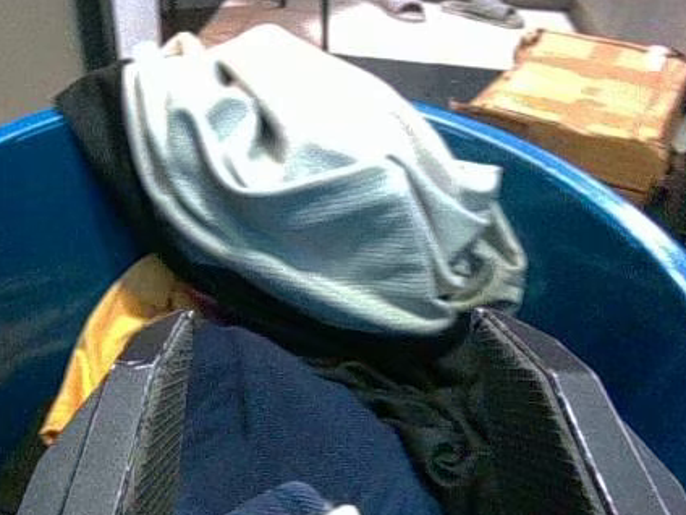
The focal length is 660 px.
Prompt: Of the pale grey cloth at pixel 293,180 and the dark blue clothes at pixel 285,486, which has the smaller depth?
Response: The dark blue clothes

Prompt: how long is the thing, the pale grey cloth at pixel 293,180
Give it in cm.
Response: Around 19.7 centimetres

Prompt: Q: distance between the dark blue clothes at pixel 285,486 and the pale grey cloth at pixel 293,180? Give it in cm.
Response: Around 10.8 centimetres

